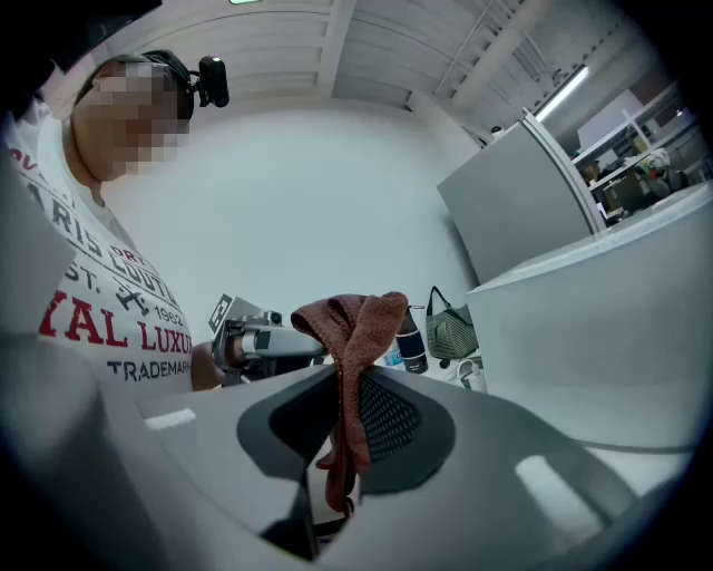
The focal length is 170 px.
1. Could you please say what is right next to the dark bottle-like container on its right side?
A green-grey bag with a handle
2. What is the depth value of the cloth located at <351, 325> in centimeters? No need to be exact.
11 centimeters
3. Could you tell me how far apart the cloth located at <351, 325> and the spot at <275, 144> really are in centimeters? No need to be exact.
112 centimeters
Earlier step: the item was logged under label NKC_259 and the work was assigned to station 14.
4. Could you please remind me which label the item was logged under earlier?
The item was logged under label NKC_259.
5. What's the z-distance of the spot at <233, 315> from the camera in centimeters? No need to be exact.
19 centimeters
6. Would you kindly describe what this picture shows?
A wide-angle view from a gripper shows its jaws pinching a brown cloth in a white-walled room, with a person in a printed white shirt on the left, another gripper-like device nearby, and shelves on the right.
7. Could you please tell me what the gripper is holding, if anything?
A brown cloth
